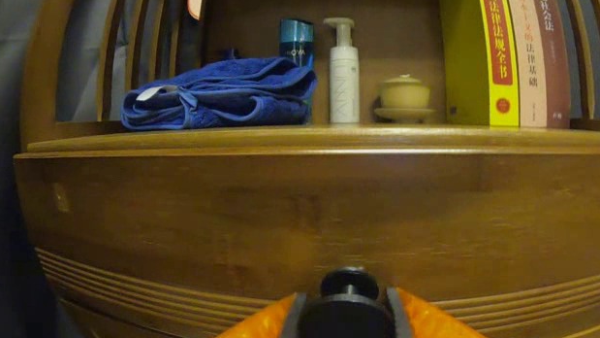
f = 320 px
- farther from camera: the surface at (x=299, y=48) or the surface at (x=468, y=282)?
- the surface at (x=299, y=48)
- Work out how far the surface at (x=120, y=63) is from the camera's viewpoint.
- 0.34 m
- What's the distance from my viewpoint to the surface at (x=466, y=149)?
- 0.13 m
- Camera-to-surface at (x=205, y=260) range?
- 0.17 m
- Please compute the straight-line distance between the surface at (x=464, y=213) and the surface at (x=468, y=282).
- 0.05 m
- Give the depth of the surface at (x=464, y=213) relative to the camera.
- 0.14 m
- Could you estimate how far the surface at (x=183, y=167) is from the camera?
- 0.16 m
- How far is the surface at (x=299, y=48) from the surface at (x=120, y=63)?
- 0.26 m
